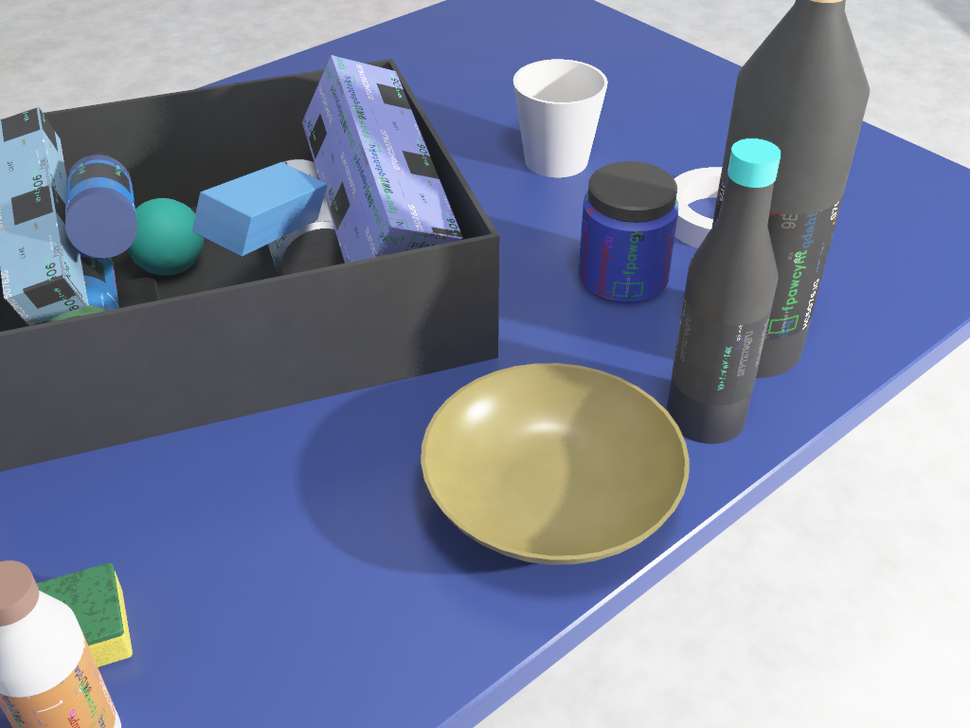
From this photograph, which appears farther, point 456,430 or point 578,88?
point 578,88

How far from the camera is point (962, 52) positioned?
9.613 feet

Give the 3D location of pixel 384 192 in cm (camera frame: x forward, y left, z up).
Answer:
(82.1, 7.7, 13.0)

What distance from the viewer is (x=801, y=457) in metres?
0.81

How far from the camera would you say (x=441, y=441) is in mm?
767

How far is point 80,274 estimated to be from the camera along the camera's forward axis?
81.3 centimetres

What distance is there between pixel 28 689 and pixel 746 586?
4.121 ft

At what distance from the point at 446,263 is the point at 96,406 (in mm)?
272

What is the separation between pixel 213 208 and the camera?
78.4 centimetres

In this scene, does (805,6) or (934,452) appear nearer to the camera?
(805,6)

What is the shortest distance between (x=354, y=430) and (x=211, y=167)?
345 millimetres

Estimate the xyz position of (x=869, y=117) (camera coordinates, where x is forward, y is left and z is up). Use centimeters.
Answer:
(267.1, -94.9, 61.0)

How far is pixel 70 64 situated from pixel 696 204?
7.698 feet

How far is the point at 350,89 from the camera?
0.90 meters

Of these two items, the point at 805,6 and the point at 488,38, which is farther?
the point at 488,38

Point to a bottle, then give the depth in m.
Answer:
(99, 207), 0.780 m

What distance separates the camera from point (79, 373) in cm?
75.2

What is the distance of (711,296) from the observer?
2.356 feet
